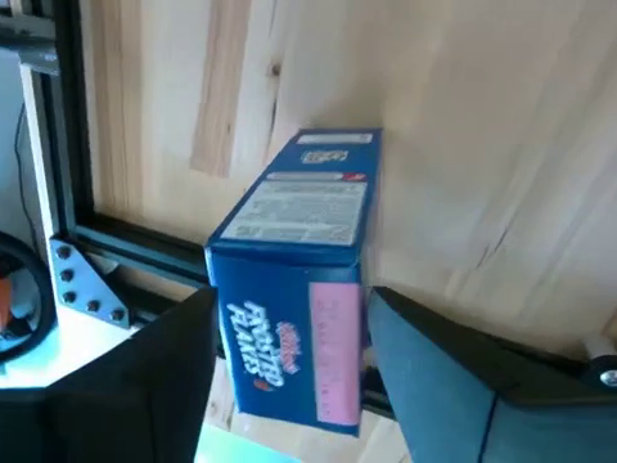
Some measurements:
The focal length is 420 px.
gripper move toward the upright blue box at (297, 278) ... left by 0.0 inches, then up by 0.3 inches, then forward by 0.2 inches
